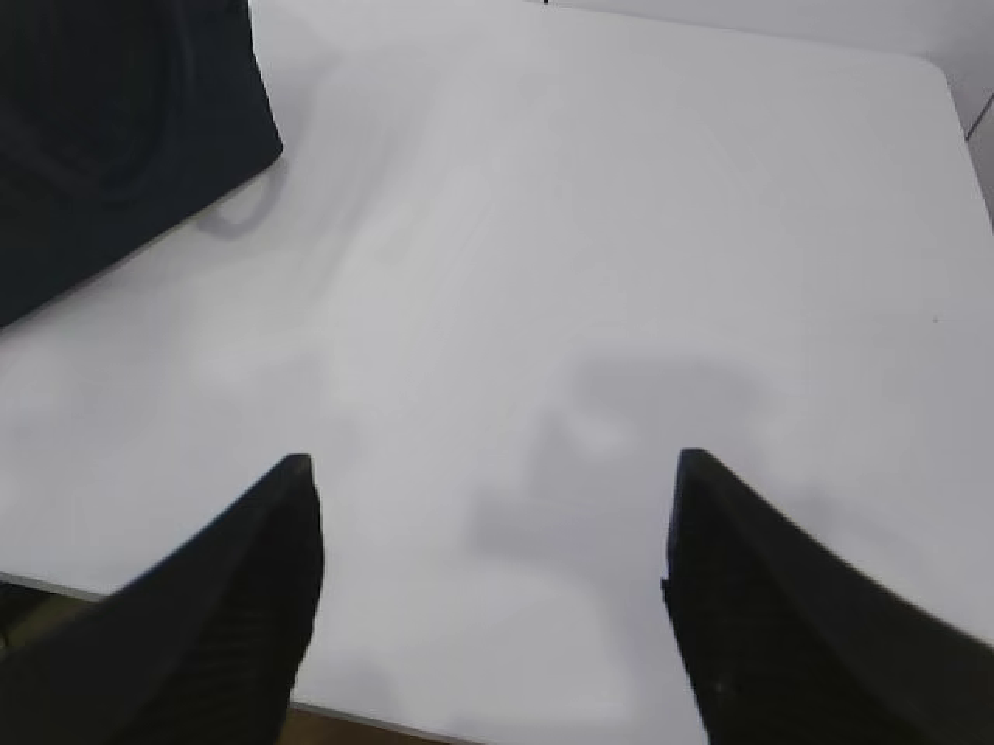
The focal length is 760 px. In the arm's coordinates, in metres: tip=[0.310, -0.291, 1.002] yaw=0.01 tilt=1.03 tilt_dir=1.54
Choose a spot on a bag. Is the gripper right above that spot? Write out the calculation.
Bag: at (135, 117)
Where the gripper would land: (451, 738)
Offset right in the picture ≈ -0.178 m
Offset up in the picture ≈ 0.297 m
Picture right, in the arm's axes = (cos(yaw), sin(yaw)) = (cos(0.01), sin(0.01)) = (1.000, 0.010)
Picture up, in the arm's axes = (-sin(yaw), cos(yaw)) = (-0.010, 1.000)
Move = offset right * picture right + offset up * picture up = -0.178 * (1.000, 0.010) + 0.297 * (-0.010, 1.000) = (-0.181, 0.295) m
Goal = tip + move = (0.310, -0.291) + (-0.181, 0.295) = (0.129, 0.004) m
Distance to move = sqrt((-0.181)^2 + 0.295^2) = 0.346 m
Lined up (within 0.02 m)? 0.346 >= 0.02, so no
